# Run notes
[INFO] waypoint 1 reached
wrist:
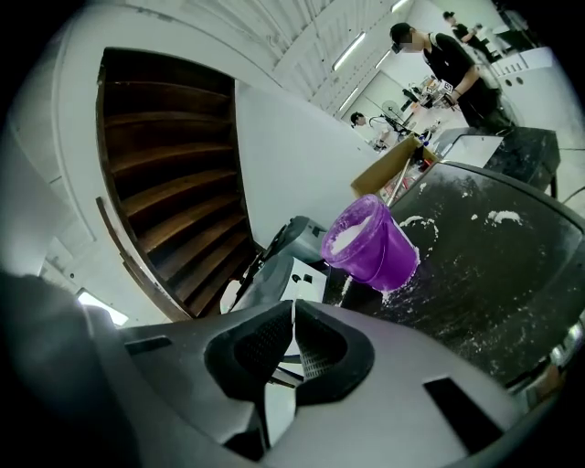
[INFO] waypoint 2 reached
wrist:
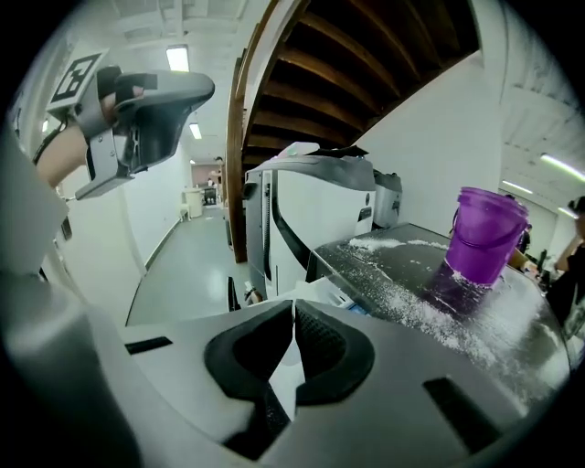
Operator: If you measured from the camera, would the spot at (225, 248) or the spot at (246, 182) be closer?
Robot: Should be the spot at (246, 182).
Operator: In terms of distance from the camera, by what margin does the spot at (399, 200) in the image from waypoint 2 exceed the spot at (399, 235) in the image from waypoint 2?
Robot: Estimated 0.67 m.
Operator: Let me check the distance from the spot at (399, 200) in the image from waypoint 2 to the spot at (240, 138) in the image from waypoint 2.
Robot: roughly 1.61 m
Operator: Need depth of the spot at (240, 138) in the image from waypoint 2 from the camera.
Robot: It's about 1.18 m away.
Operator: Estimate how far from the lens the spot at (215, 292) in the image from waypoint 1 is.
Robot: Its depth is about 1.37 m.
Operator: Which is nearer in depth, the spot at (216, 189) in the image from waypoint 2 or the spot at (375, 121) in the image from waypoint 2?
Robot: The spot at (375, 121) in the image from waypoint 2 is nearer the lens.
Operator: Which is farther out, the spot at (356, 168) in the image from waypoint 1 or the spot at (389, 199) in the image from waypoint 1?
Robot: The spot at (356, 168) in the image from waypoint 1 is the farther one.
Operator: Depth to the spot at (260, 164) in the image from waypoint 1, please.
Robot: 1.43 m or so.
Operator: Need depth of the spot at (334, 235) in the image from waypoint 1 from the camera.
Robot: It's 0.36 m away.
